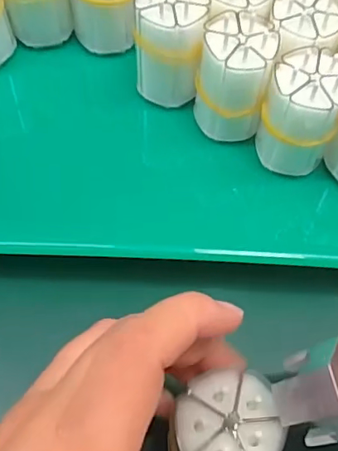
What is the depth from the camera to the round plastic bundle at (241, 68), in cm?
27.9
